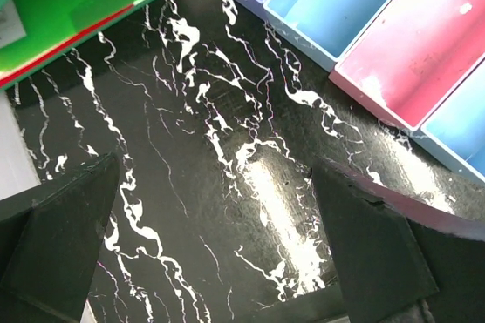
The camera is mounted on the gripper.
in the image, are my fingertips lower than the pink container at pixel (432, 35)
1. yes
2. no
1.
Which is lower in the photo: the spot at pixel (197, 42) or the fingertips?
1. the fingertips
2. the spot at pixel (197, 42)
1.
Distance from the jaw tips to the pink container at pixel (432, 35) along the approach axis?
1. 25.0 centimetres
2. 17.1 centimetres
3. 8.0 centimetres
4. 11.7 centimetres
2.
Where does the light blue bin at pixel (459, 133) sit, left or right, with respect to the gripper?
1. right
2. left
1.
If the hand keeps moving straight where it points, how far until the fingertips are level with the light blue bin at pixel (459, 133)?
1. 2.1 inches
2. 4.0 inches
2.
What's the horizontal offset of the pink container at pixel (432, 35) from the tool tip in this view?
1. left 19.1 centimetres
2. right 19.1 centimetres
2.
